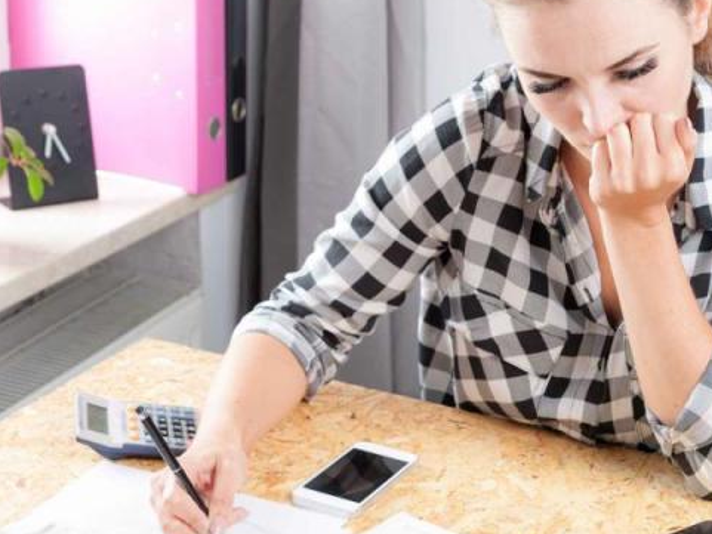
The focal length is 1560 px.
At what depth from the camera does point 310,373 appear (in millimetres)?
1522

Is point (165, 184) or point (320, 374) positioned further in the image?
point (165, 184)

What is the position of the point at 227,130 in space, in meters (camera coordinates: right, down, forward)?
(-0.18, -0.20, 2.24)

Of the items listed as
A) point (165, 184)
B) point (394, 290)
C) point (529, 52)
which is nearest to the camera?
point (529, 52)

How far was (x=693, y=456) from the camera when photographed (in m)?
1.35

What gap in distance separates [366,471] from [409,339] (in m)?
1.05

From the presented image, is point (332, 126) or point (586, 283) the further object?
point (332, 126)

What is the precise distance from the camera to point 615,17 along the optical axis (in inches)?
50.7

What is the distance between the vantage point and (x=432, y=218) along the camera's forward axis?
5.12 feet

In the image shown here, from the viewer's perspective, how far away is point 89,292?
2260 millimetres

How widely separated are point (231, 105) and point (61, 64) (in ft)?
0.80

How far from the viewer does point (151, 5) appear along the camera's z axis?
2124 millimetres

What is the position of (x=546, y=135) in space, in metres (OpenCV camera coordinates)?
(0.18, -0.13, 1.50)

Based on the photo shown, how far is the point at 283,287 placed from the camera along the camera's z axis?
1.61 meters

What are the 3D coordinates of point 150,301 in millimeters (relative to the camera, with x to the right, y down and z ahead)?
(-296, 49, 2253)

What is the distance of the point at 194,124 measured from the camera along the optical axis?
2165 millimetres

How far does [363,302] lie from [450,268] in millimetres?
107

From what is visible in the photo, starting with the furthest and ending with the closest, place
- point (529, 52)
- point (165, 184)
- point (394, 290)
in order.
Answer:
point (165, 184) → point (394, 290) → point (529, 52)

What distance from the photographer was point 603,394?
1.49m

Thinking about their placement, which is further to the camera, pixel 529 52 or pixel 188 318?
pixel 188 318

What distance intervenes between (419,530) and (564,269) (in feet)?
1.20

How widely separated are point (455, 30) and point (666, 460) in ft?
3.77

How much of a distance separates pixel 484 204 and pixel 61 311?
832 millimetres
